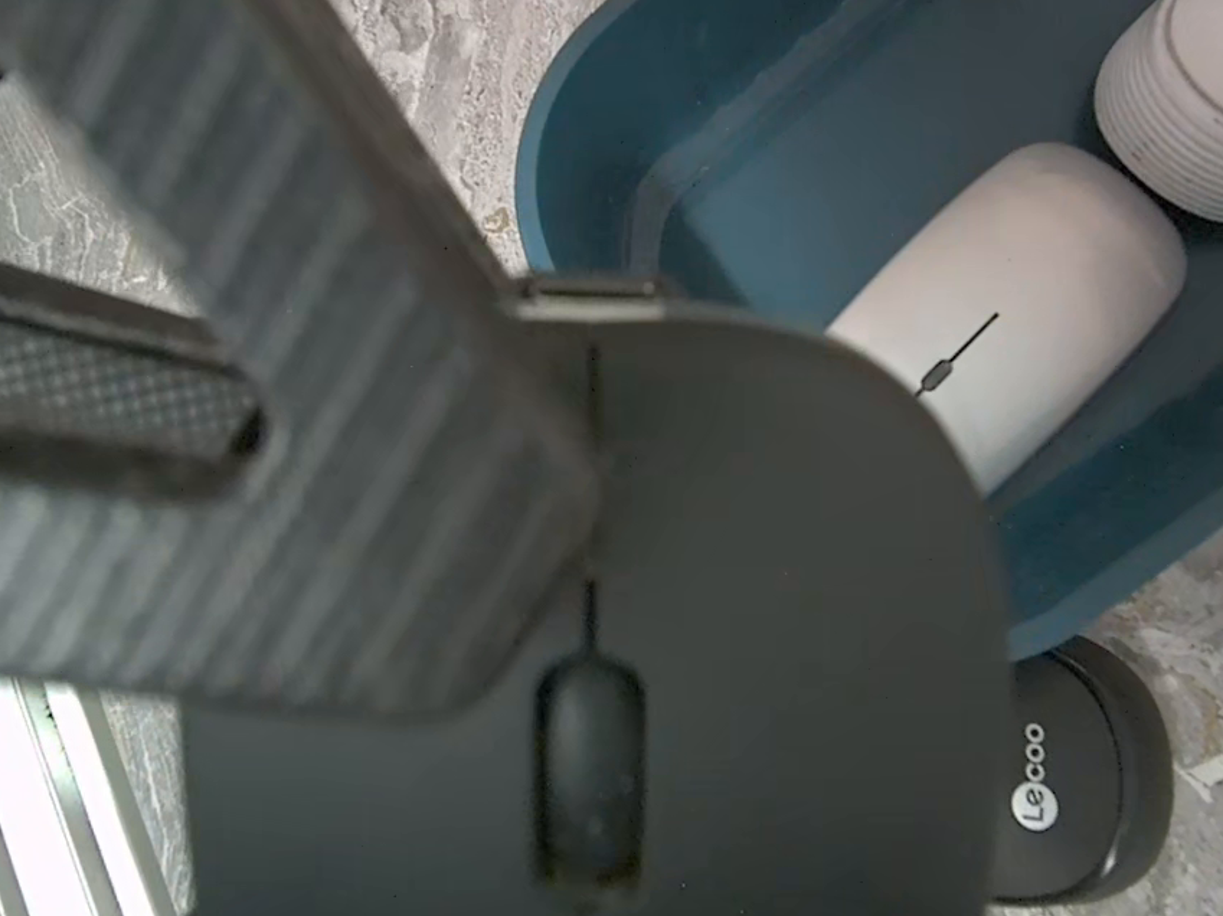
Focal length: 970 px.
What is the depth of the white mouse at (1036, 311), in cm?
22.3
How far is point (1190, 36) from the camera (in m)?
0.232
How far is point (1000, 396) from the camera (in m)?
0.233
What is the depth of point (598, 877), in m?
0.065
